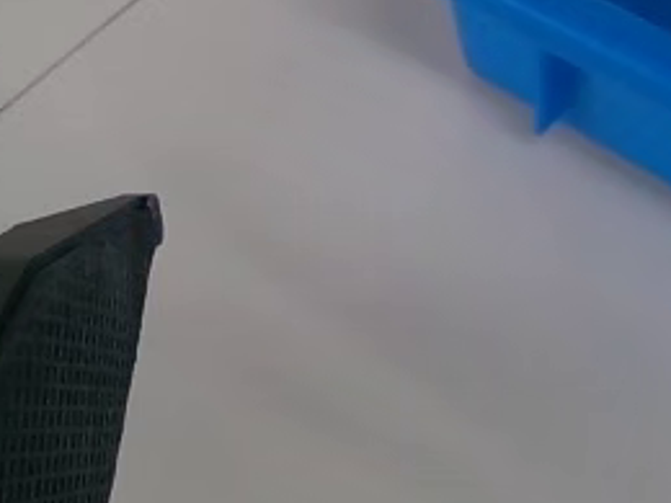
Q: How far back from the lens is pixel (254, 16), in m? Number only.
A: 0.29
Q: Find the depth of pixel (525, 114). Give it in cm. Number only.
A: 25
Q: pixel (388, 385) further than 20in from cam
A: no
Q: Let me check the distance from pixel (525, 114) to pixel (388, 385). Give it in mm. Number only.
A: 79
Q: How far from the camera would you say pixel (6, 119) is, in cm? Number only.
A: 28
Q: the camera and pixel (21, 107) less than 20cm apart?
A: no
